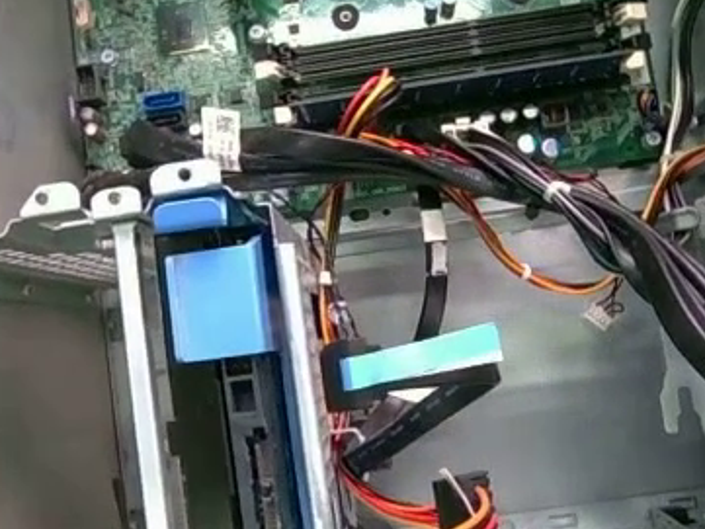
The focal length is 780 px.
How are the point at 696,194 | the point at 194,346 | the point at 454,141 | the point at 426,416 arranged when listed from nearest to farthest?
the point at 194,346 < the point at 426,416 < the point at 454,141 < the point at 696,194

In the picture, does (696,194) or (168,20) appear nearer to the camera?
(696,194)

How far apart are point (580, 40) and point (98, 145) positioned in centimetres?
20.8

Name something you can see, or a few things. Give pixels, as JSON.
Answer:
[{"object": "flat blue disk wire", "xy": [414, 371]}]

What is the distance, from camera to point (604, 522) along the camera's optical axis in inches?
12.68

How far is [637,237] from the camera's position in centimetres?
24.4

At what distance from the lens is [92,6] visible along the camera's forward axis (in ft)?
1.116

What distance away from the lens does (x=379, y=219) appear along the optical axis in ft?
1.098

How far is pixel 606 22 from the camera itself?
318mm

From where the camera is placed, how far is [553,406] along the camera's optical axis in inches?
13.04

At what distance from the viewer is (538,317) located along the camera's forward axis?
334mm

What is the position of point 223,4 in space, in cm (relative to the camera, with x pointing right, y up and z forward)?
(-5.6, 11.3, 33.8)

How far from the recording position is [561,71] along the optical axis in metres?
0.303

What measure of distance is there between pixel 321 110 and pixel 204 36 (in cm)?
7.1

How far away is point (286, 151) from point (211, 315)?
0.291 ft

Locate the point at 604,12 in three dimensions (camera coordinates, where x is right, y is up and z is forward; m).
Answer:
(0.102, 0.102, 0.316)

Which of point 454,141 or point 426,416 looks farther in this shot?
point 454,141

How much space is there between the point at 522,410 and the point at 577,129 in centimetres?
12.1
